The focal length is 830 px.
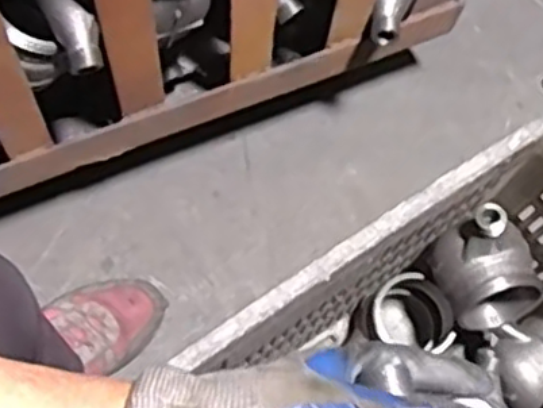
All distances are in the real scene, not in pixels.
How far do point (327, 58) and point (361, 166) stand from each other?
15.3 centimetres

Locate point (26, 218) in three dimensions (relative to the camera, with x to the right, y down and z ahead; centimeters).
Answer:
(-25.6, 1.5, 85.3)

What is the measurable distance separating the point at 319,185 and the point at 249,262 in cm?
11.6

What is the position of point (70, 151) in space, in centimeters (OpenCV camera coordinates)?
(-18.2, -4.7, 74.3)

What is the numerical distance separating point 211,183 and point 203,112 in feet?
0.364

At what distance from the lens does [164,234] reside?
33.57 inches

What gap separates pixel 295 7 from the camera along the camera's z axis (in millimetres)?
688

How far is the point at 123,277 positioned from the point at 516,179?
1.277 feet

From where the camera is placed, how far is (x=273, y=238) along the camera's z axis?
0.866m

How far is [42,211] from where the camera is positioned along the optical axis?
85.8cm

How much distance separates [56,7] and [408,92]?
1.526 feet

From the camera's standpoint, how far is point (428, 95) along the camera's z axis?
0.938 meters

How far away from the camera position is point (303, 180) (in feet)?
2.927

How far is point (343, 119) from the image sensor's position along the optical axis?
0.918 m

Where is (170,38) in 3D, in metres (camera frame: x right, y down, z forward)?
(-0.081, -0.132, 0.662)

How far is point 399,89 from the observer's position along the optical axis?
3.062 feet

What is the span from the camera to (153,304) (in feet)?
2.638
